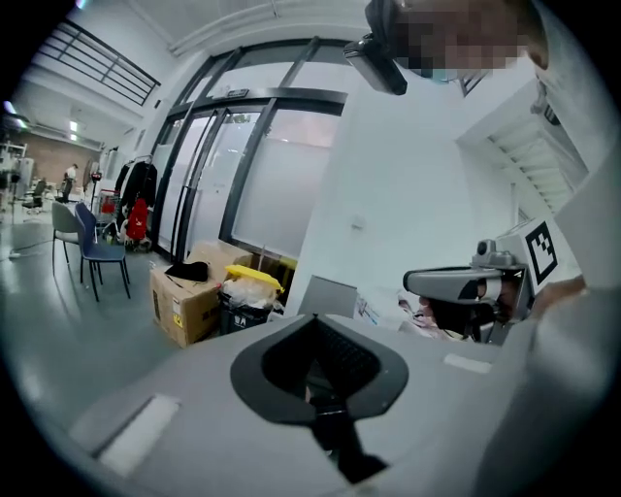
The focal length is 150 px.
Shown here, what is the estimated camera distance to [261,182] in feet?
4.96

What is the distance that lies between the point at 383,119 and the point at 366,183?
27.19 inches

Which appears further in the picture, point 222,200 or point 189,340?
point 222,200

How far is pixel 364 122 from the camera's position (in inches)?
40.80

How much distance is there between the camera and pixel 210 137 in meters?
1.50

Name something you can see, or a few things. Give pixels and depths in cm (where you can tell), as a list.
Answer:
- cardboard box (185, 297): 70.5 cm
- yellow bag (255, 275): 86.5 cm
- chair (92, 243)

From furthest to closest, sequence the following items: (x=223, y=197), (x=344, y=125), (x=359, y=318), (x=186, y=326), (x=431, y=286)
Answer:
(x=223, y=197), (x=344, y=125), (x=186, y=326), (x=359, y=318), (x=431, y=286)

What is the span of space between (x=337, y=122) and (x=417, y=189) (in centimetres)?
116.7

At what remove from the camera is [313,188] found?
4.750 feet

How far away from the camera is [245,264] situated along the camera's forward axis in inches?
50.23

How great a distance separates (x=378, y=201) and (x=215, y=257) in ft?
4.62

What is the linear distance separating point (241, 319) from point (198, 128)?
8.912ft

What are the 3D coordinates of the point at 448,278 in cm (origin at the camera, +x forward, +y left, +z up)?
(11.5, -13.7, -3.4)

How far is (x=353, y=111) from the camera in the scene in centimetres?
102.9

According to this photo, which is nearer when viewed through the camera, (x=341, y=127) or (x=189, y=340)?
(x=189, y=340)

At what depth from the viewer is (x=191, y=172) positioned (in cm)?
153.5

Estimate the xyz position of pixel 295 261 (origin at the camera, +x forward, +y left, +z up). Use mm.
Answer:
(1527, 186, -175)

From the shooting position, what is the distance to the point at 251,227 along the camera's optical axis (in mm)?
1560
